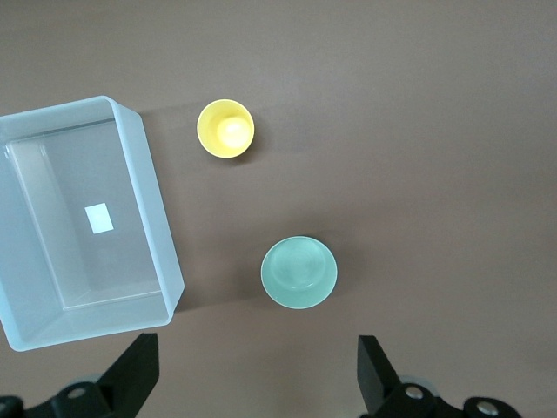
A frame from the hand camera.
Q1. From the spot where the gripper fingertips meet, where is the yellow cup? I want three numbers in cm, along the camera axes x right, y down, z forward.
A1. (-7.7, -20.3, 35.9)

